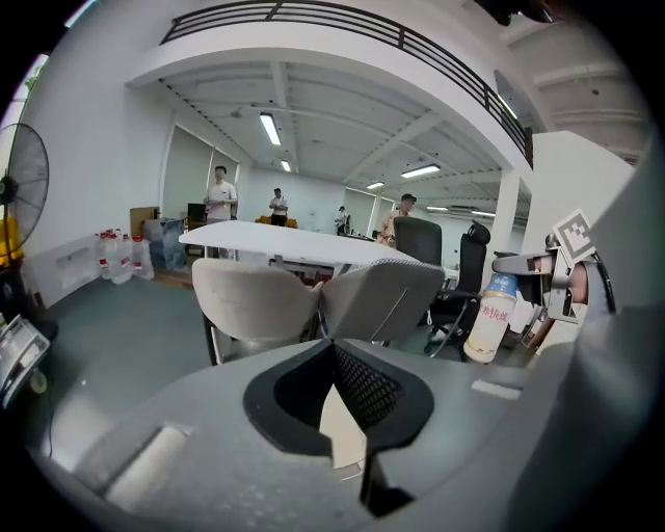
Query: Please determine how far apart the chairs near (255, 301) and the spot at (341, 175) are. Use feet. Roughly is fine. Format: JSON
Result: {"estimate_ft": 18}
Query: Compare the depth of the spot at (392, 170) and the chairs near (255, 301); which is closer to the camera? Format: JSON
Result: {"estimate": "chairs near (255, 301)"}
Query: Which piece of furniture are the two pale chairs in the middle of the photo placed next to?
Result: They are next to the white table.
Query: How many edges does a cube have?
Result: A cube has twelve edges.
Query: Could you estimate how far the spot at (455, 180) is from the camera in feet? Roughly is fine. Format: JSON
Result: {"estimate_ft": 10}
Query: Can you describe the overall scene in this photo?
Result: A wide fisheye view shows a large, bright indoor room with white walls, a grey-green floor and a curved balcony with a dark railing above. Chairs stand around a white table, and several people are farther back in the room. A robotic gripper is in view, with a bottle on the right and a fan on the left.
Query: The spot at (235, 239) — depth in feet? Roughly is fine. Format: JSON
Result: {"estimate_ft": 2}
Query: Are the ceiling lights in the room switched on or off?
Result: The ceiling lights are switched on.
